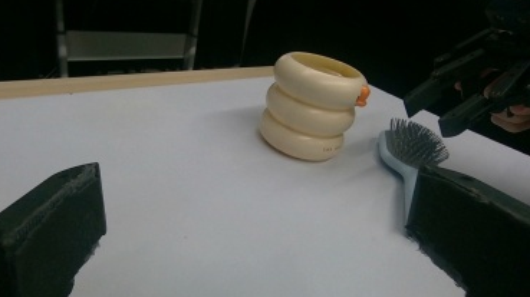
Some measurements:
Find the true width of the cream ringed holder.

Around 9.7 centimeters across.

